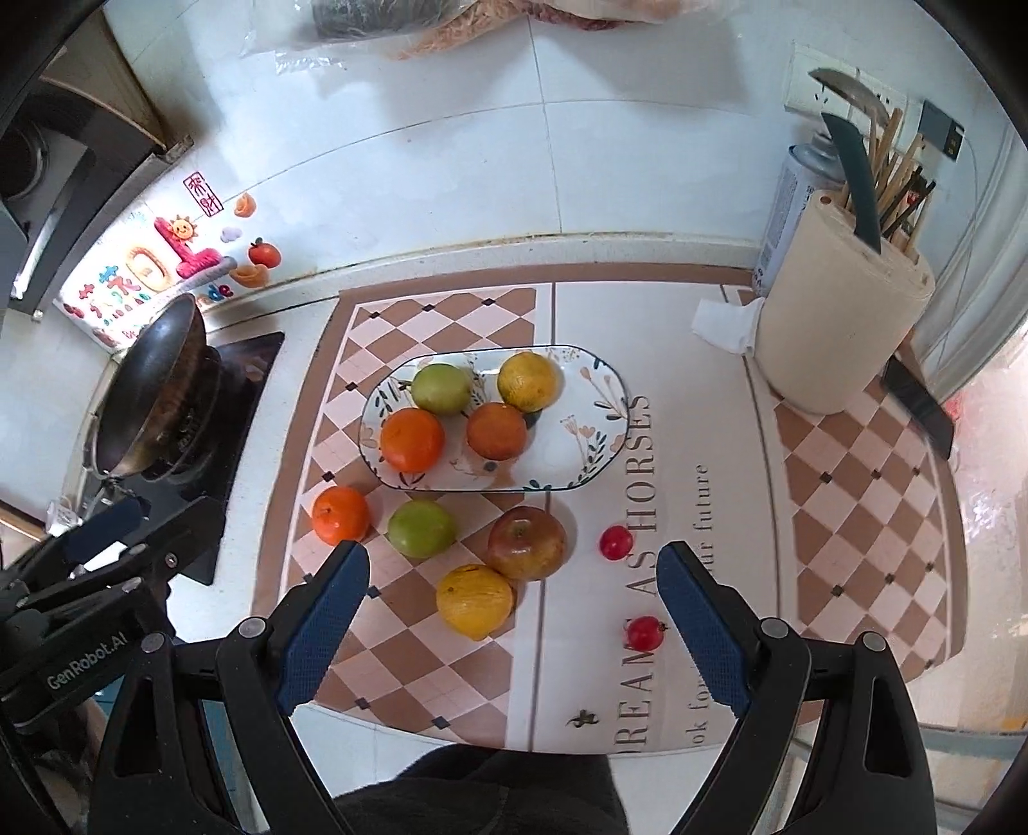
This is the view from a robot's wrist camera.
If you extend the line from the green apple at pixel <421, 527> through the crumpled tissue beyond the crumpled tissue, does it keep heading left or right horizontally?
right

If one person said the green apple at pixel <421, 527> is left of the crumpled tissue and another said the crumpled tissue is left of the green apple at pixel <421, 527>, which claim would be wrong, the second claim or the first claim?
the second claim

